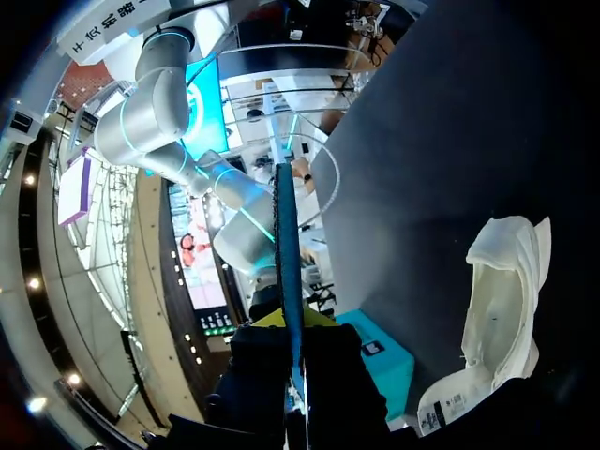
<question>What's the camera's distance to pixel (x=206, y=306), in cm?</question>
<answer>It's roughly 623.4 centimeters from the lens.</answer>
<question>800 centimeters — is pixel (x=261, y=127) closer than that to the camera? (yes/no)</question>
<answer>Yes</answer>
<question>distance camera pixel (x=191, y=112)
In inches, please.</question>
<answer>I'd say 40.4 inches.</answer>
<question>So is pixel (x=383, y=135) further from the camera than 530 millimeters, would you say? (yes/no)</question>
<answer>No</answer>
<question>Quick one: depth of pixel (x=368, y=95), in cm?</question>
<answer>Depth: 34.4 centimeters.</answer>
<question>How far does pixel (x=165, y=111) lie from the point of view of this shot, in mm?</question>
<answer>Its depth is about 207 millimeters.</answer>
